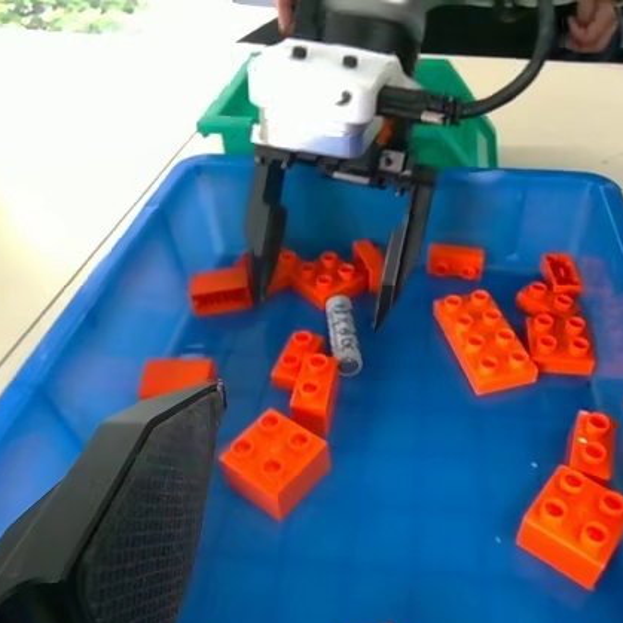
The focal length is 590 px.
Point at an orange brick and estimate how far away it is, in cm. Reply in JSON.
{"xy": [573, 528], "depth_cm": 19.8}
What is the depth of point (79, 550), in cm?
5.7
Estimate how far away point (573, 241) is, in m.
0.313
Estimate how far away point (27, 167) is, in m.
0.464
